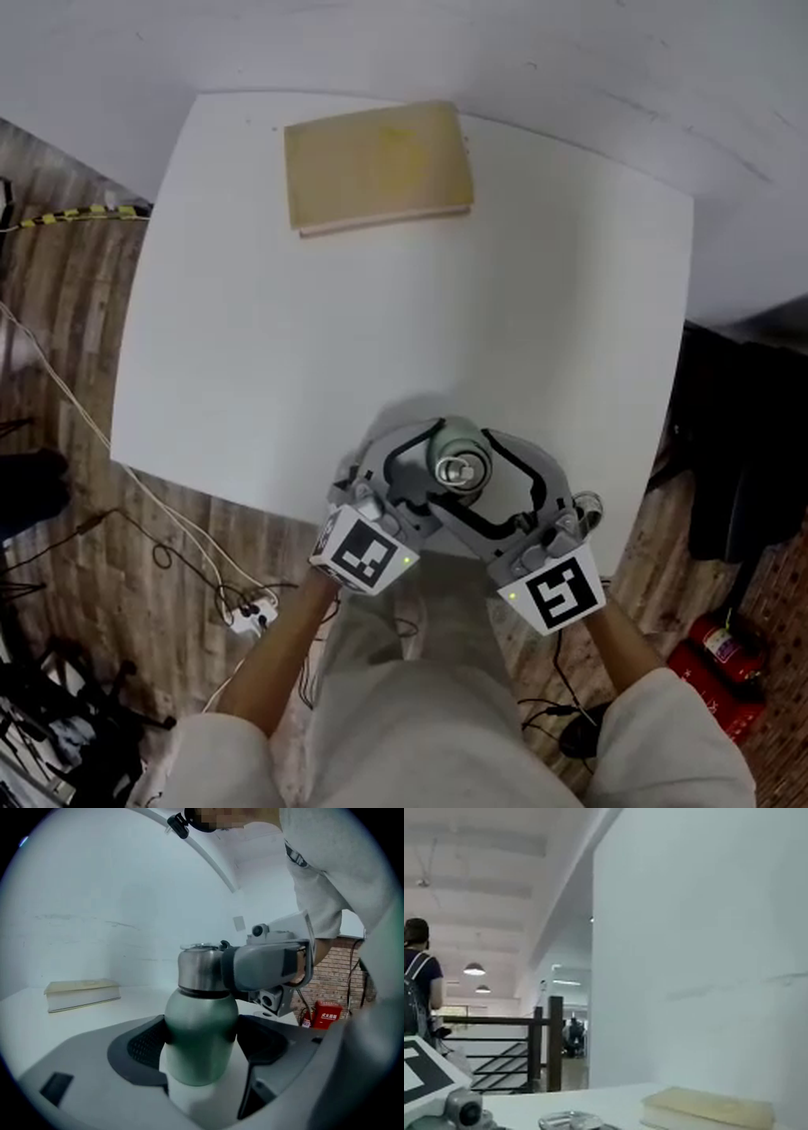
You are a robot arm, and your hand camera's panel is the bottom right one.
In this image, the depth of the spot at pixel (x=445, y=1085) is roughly eleven centimetres.
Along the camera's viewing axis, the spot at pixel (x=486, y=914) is four hundred fifty-seven centimetres out.
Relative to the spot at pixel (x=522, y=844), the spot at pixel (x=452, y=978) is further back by one hundred twenty-five centimetres.
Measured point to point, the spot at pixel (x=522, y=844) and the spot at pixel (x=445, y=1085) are three hundred ninety-seven centimetres apart.
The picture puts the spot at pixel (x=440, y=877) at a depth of three hundred thirty-three centimetres.
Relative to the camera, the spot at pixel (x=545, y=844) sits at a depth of three hundred thirty-eight centimetres.
